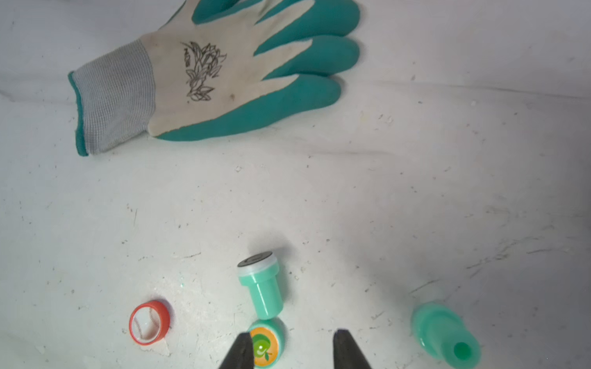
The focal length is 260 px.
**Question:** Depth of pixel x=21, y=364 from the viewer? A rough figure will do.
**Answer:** 19 centimeters

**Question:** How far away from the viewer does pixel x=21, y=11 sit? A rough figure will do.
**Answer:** 25 centimeters

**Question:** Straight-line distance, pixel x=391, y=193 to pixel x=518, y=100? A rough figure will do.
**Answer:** 10 centimeters

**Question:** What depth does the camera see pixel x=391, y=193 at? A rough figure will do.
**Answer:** 18 centimeters

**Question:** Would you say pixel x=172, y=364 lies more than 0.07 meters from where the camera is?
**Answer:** yep

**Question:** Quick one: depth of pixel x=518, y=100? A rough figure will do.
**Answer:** 18 centimeters

